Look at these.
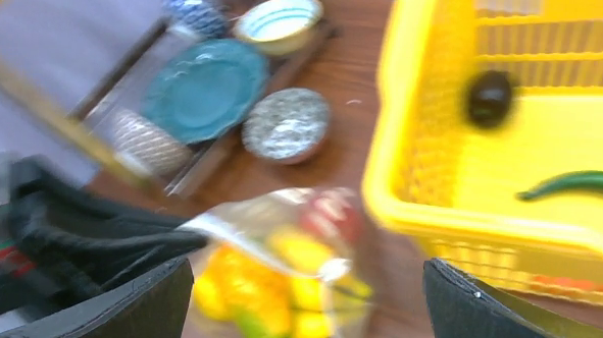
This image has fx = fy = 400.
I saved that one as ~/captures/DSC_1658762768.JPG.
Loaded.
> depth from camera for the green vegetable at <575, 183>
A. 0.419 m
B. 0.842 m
A.
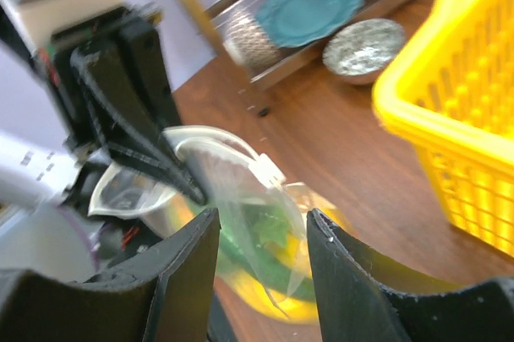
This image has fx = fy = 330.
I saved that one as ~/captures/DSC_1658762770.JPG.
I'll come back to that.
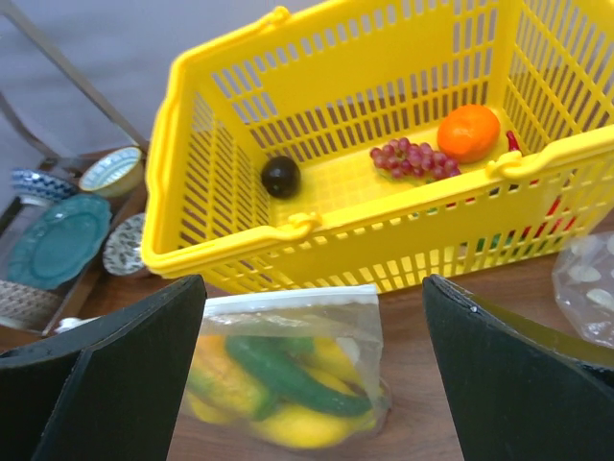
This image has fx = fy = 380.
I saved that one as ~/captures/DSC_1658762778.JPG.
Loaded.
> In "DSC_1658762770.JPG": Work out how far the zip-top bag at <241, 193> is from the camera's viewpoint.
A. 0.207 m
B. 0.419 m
A.
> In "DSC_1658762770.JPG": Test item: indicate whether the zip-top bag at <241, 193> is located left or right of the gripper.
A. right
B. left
B.
